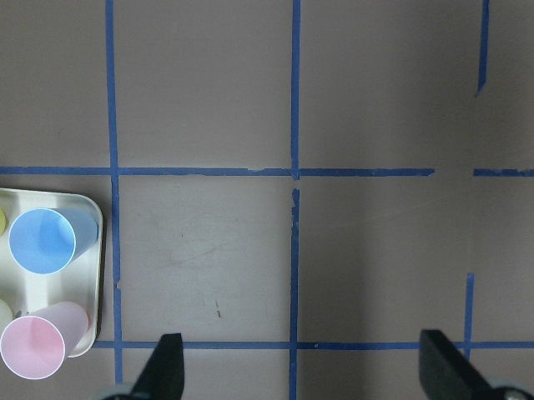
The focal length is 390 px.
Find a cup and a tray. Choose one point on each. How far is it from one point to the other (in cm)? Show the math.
Cup: at (37, 341), depth ~ 49.5 cm
Tray: at (27, 291), depth ~ 52.6 cm
Offset across the image ~ 6.6 cm
Depth offset = 52.6 - 49.5 = 3.1 cm
Straight-line distance = sqrt(offset across the image**2 + depth offset**2) = sqrt(6.6**2 + 3.1**2) = 7.3 cm
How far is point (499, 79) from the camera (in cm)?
50.4
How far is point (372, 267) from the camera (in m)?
0.526
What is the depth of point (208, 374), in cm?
53.8
